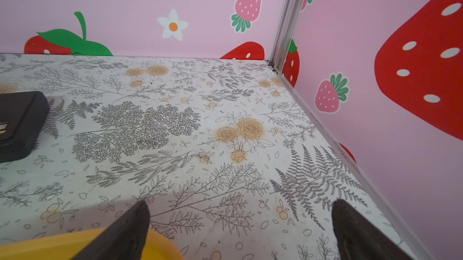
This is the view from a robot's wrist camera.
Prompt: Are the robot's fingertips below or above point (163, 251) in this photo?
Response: Above.

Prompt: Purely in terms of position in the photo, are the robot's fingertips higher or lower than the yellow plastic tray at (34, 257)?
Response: Higher.

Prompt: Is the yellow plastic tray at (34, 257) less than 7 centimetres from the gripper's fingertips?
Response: No.

